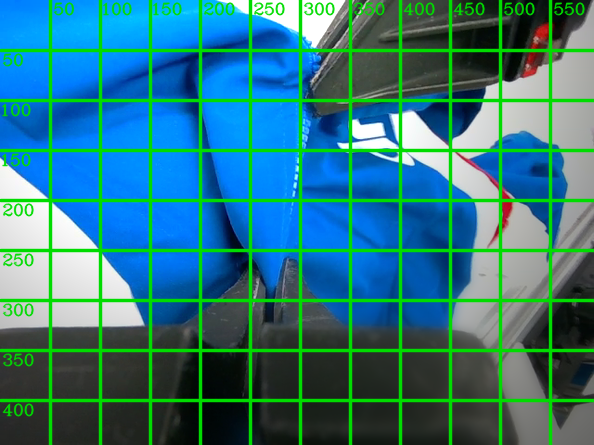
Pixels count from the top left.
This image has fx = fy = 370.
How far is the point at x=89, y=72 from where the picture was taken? 4.9in.
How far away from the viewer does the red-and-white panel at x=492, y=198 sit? 9.9in.
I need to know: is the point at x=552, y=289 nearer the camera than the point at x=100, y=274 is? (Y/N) N.
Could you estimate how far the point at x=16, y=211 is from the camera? 7.9in.
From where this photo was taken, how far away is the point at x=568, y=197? 18.0in.
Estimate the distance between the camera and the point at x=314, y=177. 7.8in.
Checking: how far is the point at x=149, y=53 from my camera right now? 5.0in.
